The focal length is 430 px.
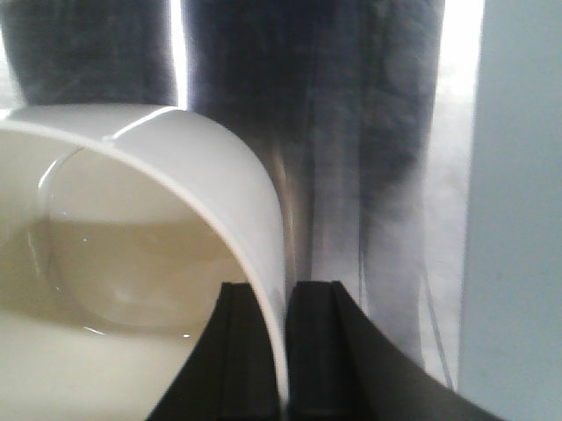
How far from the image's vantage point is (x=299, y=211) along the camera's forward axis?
256mm

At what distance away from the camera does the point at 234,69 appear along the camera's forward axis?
25.0 centimetres

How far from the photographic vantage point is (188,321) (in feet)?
0.594

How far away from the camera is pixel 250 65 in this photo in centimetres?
24.9

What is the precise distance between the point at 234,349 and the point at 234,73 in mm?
196

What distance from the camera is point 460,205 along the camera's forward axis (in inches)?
10.25

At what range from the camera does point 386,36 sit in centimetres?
23.9

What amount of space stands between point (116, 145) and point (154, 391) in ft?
0.378

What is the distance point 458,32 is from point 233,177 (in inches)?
7.66

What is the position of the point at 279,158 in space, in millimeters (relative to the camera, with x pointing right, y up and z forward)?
(-1, 22, 251)

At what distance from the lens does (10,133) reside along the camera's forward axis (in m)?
0.132

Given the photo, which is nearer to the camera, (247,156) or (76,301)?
(247,156)

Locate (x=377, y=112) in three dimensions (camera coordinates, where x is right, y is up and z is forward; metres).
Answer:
(0.054, 0.047, 0.245)

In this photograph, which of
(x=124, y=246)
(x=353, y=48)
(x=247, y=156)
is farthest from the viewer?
(x=353, y=48)

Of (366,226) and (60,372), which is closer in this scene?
(60,372)

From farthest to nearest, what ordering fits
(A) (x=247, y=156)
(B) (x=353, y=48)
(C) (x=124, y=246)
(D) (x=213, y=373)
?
(B) (x=353, y=48), (C) (x=124, y=246), (A) (x=247, y=156), (D) (x=213, y=373)

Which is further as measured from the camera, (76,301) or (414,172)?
(414,172)

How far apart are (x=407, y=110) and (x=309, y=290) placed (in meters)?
0.171

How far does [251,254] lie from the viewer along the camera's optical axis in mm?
83

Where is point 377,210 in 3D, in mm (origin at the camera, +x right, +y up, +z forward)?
(56, -8, 255)

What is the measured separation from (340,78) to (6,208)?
0.172 metres

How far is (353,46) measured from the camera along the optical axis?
0.241 m

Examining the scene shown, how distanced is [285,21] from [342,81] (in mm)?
47
